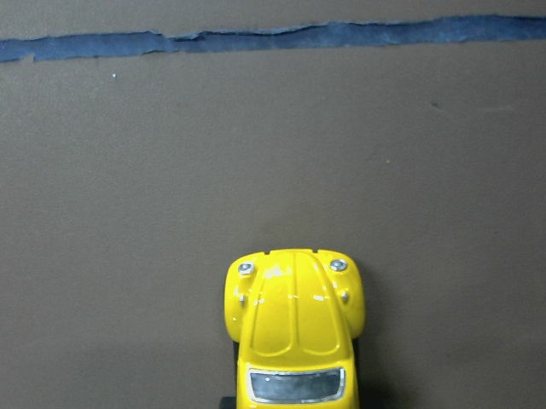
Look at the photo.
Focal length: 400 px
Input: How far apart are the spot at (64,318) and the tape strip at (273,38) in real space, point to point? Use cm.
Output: 13.8
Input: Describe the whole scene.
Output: A shiny yellow toy car is seen from above on a plain brownish-grey surface, with its front pointing toward the top of the photo and its rear out of view. A rough-edged blue strip runs across the surface near the top. The rest of the surface is mostly bare, apart from a few tiny specks.
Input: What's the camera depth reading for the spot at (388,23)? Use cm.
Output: 14.4
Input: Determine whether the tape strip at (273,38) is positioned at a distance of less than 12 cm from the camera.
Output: no
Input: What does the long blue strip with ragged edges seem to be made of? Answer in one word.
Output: Tape
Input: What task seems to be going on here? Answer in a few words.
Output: Possibly moving a toy car towards a line
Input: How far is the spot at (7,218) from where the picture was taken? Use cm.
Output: 16.1
